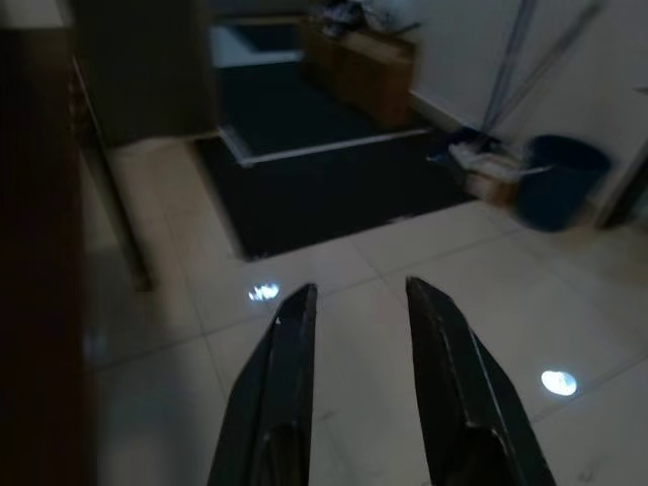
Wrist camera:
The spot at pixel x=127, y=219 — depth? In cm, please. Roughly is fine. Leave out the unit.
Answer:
97
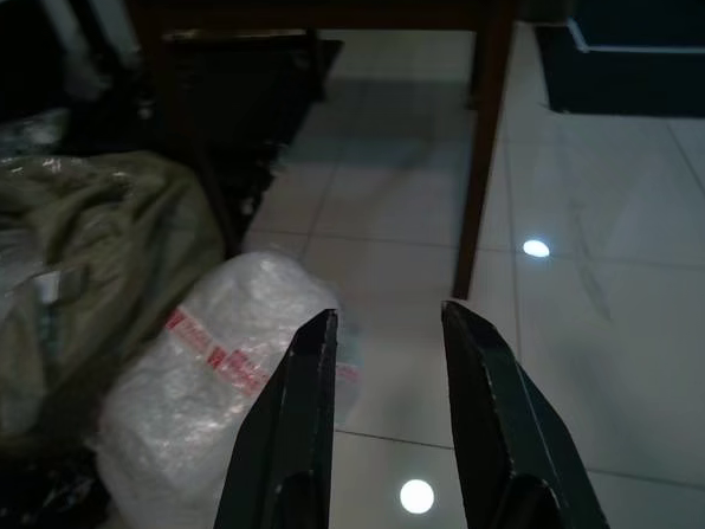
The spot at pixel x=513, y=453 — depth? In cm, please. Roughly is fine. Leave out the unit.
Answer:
7
